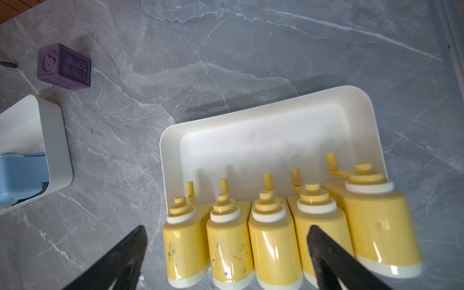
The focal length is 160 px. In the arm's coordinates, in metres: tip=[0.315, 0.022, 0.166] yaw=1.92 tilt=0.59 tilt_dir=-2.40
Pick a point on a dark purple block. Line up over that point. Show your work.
Dark purple block: at (64, 70)
Where the gripper would land: (253, 186)
Error right in the picture ≈ -0.341 m
Error up in the picture ≈ 0.186 m
Picture right, in the arm's axes = (cos(yaw), sin(yaw)) = (cos(1.92), sin(1.92)) = (-0.342, 0.940)
Picture up, in the arm's axes = (-sin(yaw), cos(yaw)) = (-0.940, -0.342)
Move = error right × picture right + error up × picture up = -0.341 × (-0.342, 0.940) + 0.186 × (-0.940, -0.342) = (-0.058, -0.384) m
Target = tip + move = (0.315, 0.022) + (-0.058, -0.384) = (0.257, -0.362) m
Distance to move = √((-0.058)² + (-0.384)²) = 0.388 m
Already lined up (within 0.02 m)? 0.388 ≥ 0.02, so no
